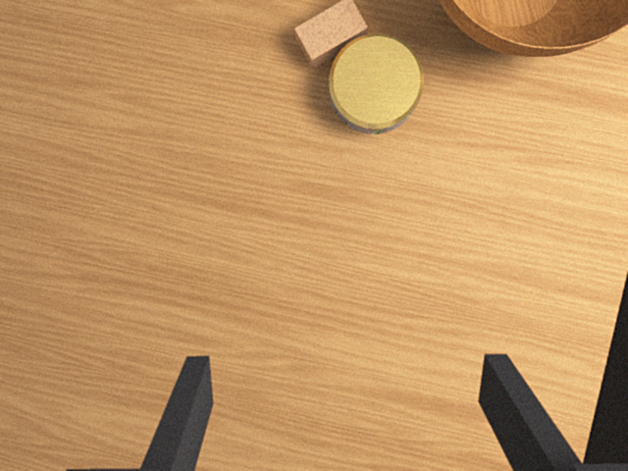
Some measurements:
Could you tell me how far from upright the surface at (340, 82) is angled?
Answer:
about 90 degrees
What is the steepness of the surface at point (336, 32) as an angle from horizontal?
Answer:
about 0 degrees
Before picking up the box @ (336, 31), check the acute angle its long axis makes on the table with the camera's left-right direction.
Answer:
about 29 degrees
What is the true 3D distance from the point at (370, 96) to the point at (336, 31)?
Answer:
about 3 inches
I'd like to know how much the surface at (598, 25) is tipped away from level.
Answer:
about 59 degrees
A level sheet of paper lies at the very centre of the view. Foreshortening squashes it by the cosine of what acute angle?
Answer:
about 3 degrees
